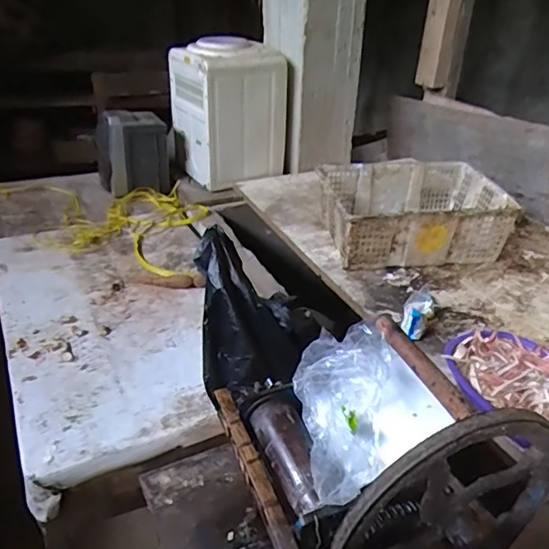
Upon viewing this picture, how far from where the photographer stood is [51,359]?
103.2cm

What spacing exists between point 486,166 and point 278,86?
774 mm

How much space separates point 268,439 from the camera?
22.61 inches

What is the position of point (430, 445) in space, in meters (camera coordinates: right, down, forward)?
(0.129, 0.141, 0.423)

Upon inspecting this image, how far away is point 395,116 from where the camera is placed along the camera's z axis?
7.002 feet

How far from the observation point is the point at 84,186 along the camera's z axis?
5.758 ft

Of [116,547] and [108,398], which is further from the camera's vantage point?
[116,547]

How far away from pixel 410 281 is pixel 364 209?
14.21 inches

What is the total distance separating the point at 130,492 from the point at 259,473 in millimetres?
466

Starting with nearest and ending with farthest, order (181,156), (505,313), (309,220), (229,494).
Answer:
(229,494)
(505,313)
(309,220)
(181,156)

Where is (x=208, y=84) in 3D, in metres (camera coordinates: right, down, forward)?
(-0.203, -0.590, 1.593)

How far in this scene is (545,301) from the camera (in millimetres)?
1224

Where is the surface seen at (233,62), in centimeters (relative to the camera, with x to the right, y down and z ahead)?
(-12.5, -65.1, 157.8)

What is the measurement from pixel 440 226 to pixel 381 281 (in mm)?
199

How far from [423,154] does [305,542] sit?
1844 mm

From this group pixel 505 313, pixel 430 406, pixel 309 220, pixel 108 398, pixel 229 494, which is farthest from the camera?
pixel 309 220

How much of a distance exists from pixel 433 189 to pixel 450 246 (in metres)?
0.35

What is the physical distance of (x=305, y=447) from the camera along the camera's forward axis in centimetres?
54.7

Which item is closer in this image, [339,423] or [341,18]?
[339,423]

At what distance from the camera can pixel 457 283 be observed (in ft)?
4.20

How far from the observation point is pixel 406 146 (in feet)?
6.98

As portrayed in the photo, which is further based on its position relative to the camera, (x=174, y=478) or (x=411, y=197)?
(x=411, y=197)

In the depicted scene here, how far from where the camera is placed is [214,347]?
92.8cm
